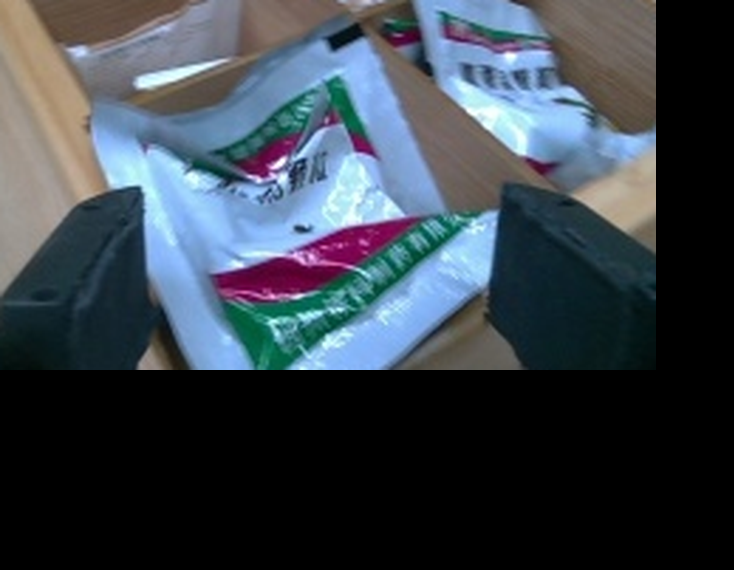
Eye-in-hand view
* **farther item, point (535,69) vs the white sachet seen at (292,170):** point (535,69)
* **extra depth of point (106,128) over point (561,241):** 4.3 cm
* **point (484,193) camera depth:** 13.9 cm
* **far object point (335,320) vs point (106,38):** point (106,38)
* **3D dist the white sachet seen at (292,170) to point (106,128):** 4.2 cm
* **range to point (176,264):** 9.2 cm
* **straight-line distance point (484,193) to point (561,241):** 5.9 cm
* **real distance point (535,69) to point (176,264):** 13.1 cm
